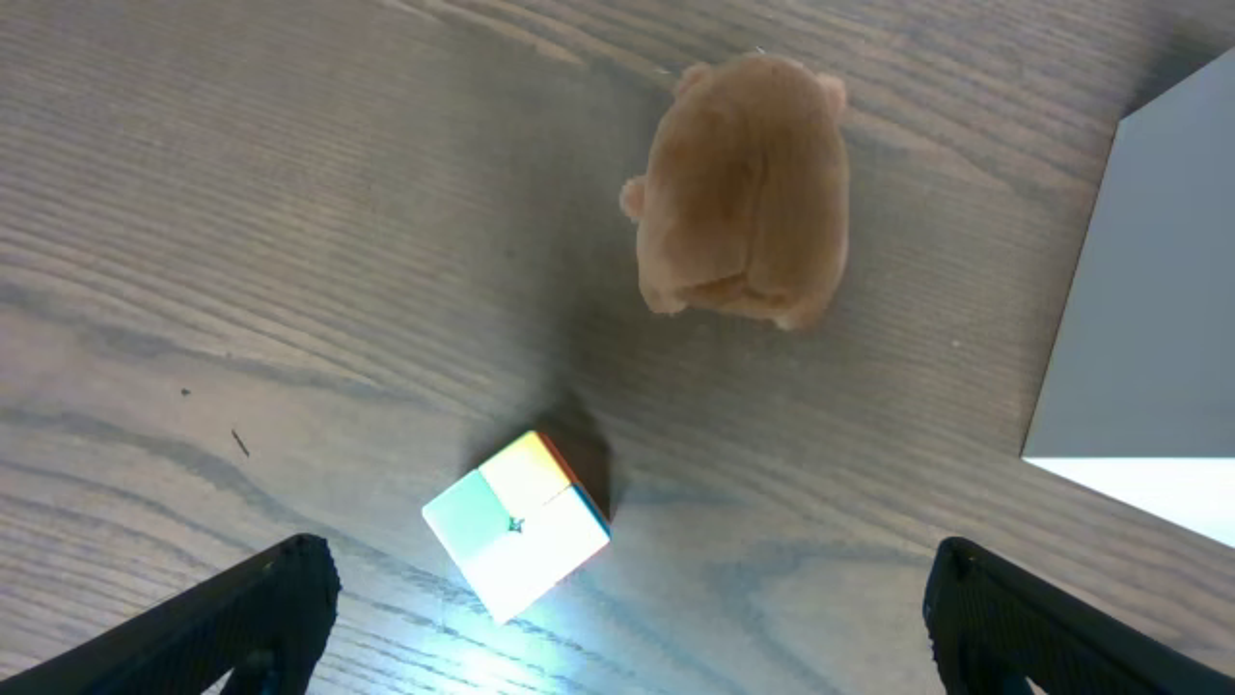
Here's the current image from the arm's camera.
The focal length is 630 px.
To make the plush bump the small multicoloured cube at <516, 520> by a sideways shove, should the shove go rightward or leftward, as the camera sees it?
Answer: leftward
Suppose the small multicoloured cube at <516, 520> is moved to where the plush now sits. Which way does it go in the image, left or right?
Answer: right
